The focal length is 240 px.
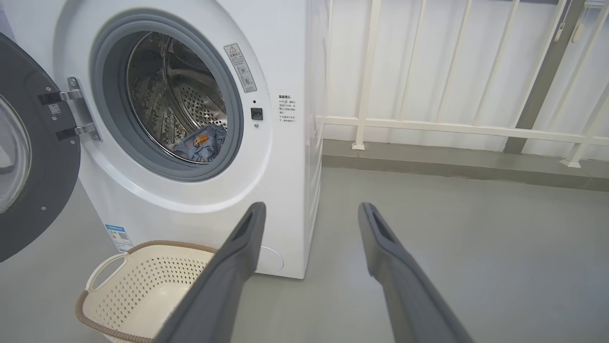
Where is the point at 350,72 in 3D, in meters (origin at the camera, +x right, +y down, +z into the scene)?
(0.226, -0.442, 1.083)

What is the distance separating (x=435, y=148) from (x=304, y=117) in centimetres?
112.3

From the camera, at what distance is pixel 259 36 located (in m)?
0.342

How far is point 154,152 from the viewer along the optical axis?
0.538m

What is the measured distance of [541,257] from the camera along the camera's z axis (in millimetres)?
653

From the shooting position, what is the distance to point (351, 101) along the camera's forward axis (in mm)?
1142

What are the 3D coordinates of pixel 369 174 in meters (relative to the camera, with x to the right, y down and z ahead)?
(0.329, 0.033, 1.146)

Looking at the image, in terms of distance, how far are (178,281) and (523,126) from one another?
1.565 metres

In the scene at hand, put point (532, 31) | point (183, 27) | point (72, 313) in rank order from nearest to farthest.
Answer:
point (183, 27), point (72, 313), point (532, 31)

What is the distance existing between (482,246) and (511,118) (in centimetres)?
78.1

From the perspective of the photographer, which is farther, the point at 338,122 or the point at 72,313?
the point at 338,122

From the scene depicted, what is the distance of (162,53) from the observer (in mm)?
639

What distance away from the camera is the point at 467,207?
890 millimetres

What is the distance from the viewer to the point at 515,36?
3.129 ft

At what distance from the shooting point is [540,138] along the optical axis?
108.0cm

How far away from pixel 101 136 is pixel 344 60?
94.8 centimetres

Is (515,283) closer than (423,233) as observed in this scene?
Yes

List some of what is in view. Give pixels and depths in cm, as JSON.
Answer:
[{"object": "white railing", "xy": [452, 126], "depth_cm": 110.2}]
